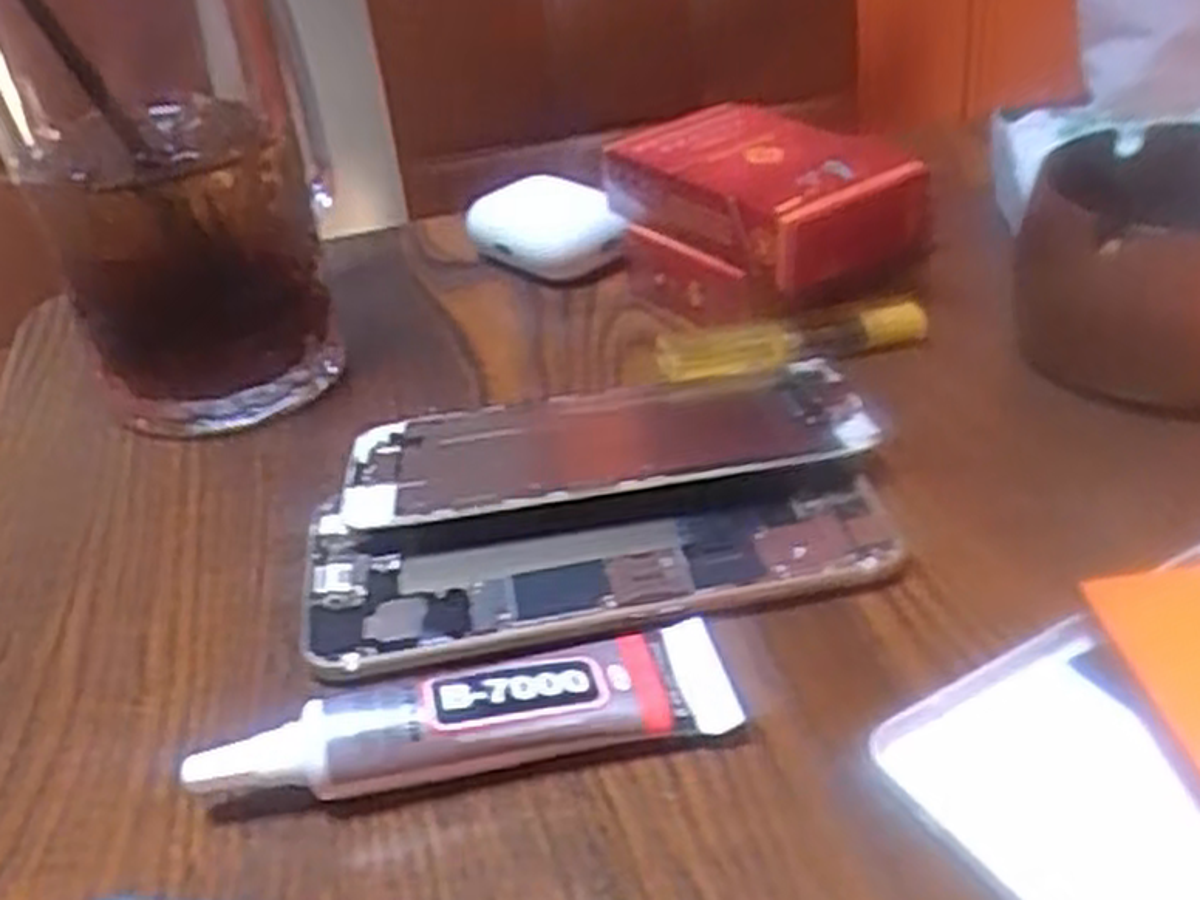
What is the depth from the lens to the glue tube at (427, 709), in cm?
23.6
